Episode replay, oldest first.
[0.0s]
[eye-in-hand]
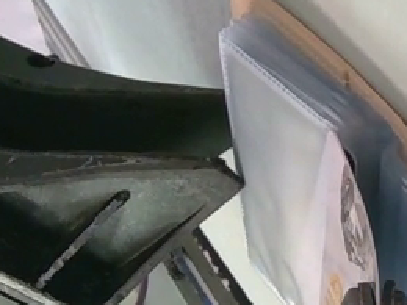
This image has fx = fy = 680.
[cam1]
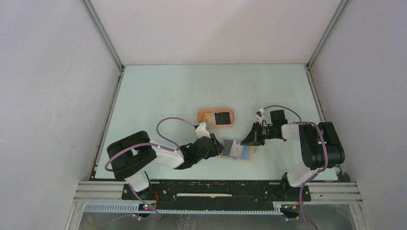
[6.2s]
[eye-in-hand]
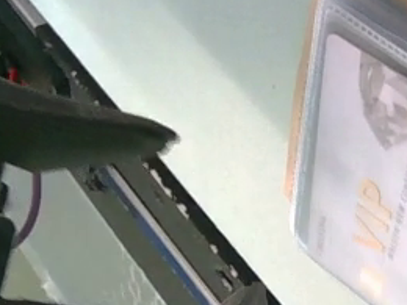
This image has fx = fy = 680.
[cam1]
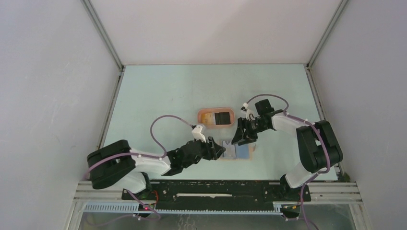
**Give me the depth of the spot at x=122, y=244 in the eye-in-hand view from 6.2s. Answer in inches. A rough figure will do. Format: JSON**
{"answer_in": 20}

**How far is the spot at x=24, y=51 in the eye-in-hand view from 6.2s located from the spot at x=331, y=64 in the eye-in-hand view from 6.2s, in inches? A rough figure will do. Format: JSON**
{"answer_in": 14}

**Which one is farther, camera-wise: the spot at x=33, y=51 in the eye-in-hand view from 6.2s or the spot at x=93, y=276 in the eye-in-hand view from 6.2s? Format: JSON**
{"answer": "spot at x=93, y=276 in the eye-in-hand view from 6.2s"}

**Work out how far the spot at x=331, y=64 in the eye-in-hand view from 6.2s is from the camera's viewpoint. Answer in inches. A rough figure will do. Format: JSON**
{"answer_in": 7}

